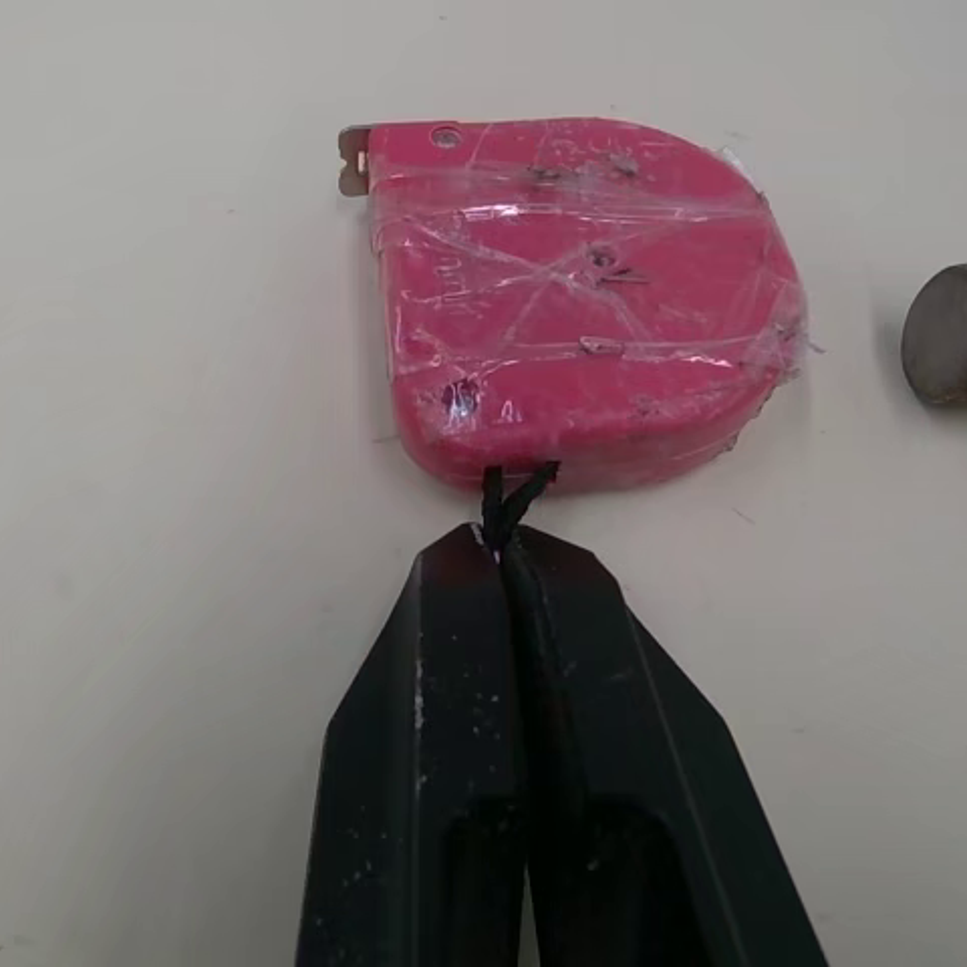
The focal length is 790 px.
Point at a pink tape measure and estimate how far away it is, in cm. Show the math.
Location: (587, 301)
Edge pixels: (384, 310), (805, 299)
Span in pixels = √((805 − 384)² + (310 − 299)²) = 421 px
True span ≈ 5.8 cm
Depth = focal length × true span ÷ span in pixels = 790 × 5.8 ÷ 421 = 10.9 cm
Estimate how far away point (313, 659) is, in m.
0.094
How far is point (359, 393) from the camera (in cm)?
11.2
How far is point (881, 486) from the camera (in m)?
0.107
